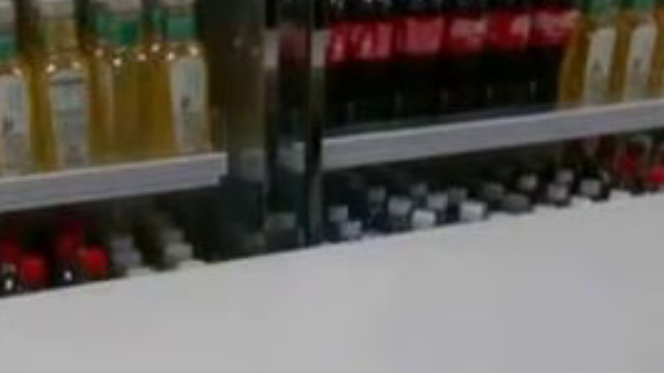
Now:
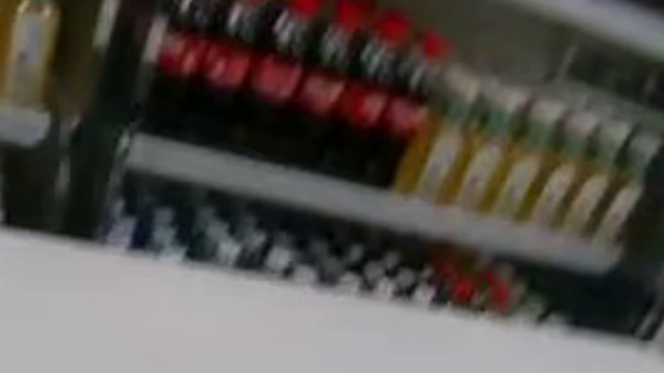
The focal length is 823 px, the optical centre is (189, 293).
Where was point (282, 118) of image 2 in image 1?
[437, 72]
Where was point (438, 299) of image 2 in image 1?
[632, 194]
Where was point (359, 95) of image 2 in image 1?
[504, 22]
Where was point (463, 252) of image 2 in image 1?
[628, 144]
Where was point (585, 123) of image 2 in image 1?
out of view
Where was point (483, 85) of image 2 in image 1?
out of view
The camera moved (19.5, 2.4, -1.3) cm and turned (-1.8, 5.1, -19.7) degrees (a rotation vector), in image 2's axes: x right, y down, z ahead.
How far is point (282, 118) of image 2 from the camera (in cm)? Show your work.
In image 1: (437, 72)
Lens distortion: small
Without the rotation = (437, 72) rotated by (1.8, -5.1, 19.7) degrees = (424, 133)
Shift in x = 424 - 282 = 142 px
Pixels from centre = 424 - 189 = 235 px
Depth = (focal length * move right - pixels from centre * move ahead) / shift = (823 * 19.5 - 235 * (-1.3)) / 142 = (16048.5 - (-305.5)) / 142 = 16354 / 142 = 115.2 cm
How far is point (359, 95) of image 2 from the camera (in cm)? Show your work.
In image 1: (504, 22)
Lens distortion: small
Without the rotation = (504, 22) rotated by (1.8, -5.1, 19.7) degrees = (501, 111)
Shift in x = 501 - 359 = 142 px
Pixels from centre = 501 - 189 = 312 px
Depth = (focal length * move right - pixels from centre * move ahead) / shift = (823 * 19.5 - 312 * (-1.3)) / 142 = (16048.5 - (-405.6)) / 142 = 16454.1 / 142 = 115.9 cm
